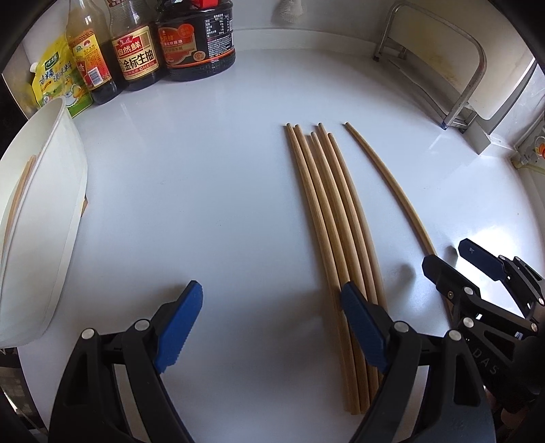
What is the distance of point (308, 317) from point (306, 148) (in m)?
0.128

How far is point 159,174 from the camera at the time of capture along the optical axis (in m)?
0.151

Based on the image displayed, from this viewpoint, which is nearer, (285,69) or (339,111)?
(339,111)

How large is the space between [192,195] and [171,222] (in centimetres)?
2.6

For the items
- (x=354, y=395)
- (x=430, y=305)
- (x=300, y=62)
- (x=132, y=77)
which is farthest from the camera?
(x=300, y=62)

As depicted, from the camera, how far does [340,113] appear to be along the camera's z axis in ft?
0.624

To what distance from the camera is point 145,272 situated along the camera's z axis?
0.399 ft

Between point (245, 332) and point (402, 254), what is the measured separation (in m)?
0.124

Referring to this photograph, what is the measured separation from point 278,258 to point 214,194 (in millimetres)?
65

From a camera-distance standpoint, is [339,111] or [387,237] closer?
[387,237]

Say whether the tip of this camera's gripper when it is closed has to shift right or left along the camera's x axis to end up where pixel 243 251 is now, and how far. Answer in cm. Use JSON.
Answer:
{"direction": "left", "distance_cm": 1.8}

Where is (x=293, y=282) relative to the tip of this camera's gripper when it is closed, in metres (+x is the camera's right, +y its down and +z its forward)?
(0.013, -0.001, -0.005)

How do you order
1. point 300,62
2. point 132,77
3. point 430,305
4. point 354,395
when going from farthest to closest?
point 300,62 > point 132,77 > point 430,305 > point 354,395

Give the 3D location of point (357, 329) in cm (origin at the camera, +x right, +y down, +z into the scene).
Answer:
(4.2, 5.0, 8.9)

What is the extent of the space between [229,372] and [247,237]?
8.8 cm

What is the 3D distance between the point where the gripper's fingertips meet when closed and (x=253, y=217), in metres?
0.045

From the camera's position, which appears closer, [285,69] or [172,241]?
[172,241]

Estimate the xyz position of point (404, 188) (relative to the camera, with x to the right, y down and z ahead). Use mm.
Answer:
(119, -36, 159)

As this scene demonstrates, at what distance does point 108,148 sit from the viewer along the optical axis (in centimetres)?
16.3

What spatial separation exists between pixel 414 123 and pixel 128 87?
1.391 ft

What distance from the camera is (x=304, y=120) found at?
0.181m

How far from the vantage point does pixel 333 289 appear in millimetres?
123

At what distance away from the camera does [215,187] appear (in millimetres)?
148

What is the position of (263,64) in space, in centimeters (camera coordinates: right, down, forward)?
(-1.3, -23.1, 22.9)

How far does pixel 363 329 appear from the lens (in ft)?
0.269

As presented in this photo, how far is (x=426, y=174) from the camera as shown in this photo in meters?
0.169

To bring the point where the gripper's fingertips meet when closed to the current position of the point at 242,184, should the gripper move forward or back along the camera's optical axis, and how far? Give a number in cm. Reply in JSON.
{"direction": "forward", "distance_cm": 1.9}
